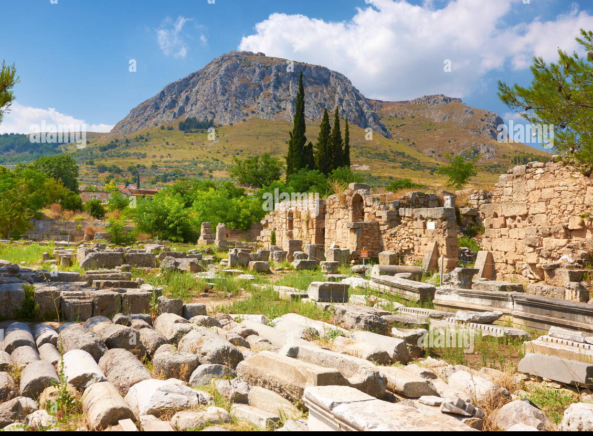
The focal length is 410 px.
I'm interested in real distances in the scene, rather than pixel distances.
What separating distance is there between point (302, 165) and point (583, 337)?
35532mm

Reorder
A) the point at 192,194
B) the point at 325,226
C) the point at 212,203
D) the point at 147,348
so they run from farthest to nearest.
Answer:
the point at 192,194
the point at 212,203
the point at 325,226
the point at 147,348

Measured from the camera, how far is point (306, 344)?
6.03 metres

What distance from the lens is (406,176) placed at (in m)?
65.5

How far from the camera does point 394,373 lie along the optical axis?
5058 mm

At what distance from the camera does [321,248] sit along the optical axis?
823 inches

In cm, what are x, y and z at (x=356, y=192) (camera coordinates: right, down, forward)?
(273, -115, 1901)

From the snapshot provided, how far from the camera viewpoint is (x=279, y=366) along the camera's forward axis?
184 inches

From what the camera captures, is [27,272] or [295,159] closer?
[27,272]

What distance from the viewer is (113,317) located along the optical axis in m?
7.60

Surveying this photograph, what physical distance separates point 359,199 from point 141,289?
12.1 metres

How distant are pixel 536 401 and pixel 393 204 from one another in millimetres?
12864

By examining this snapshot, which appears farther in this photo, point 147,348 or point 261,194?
point 261,194

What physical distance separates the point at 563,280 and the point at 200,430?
31.2ft

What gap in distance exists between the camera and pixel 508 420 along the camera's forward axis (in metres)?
3.95

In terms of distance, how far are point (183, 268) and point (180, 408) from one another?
1145cm

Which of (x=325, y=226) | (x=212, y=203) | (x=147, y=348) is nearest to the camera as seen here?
(x=147, y=348)

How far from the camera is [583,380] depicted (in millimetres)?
4866

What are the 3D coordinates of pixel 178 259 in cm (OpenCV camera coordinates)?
(-447, 159, 1548)

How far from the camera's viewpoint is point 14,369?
482 centimetres

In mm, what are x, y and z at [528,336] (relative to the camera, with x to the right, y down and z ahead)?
(3915, 1997, 6982)

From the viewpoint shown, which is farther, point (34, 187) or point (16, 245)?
point (34, 187)
